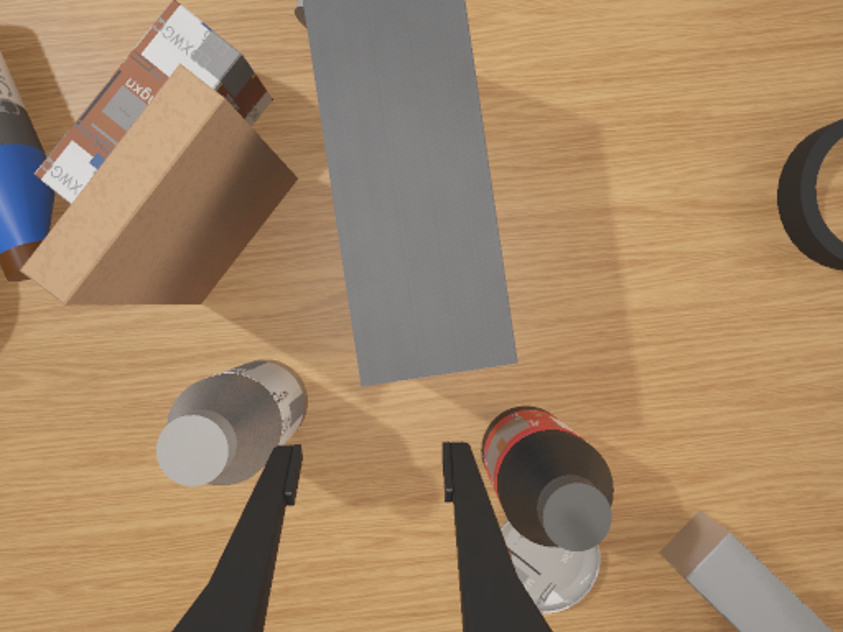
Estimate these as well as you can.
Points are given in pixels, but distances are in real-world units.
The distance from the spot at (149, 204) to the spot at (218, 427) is 3.7 in.
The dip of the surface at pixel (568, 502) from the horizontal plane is 0°.
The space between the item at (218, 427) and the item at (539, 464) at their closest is 4.4 in.
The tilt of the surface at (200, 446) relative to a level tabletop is 0°.
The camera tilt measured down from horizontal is 89°.
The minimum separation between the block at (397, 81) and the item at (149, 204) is 1.2 in.
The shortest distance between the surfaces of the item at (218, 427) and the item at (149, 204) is 1.8 in.
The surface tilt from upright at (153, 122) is 90°.
